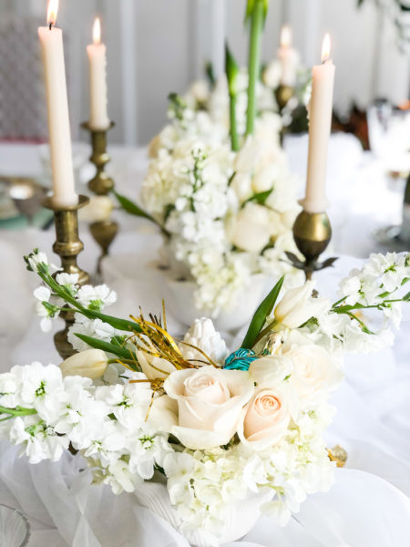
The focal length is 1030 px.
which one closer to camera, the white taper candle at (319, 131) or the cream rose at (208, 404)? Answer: The closer one is the cream rose.
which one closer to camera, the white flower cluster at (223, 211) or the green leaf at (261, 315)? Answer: The closer one is the green leaf.
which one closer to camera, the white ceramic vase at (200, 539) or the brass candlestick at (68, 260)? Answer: The closer one is the white ceramic vase.
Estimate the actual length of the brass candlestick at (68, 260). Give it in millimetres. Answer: Looks like 175 millimetres.
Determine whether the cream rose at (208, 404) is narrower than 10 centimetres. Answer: yes
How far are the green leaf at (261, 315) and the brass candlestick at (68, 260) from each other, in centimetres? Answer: Straight line: 27.5 centimetres.
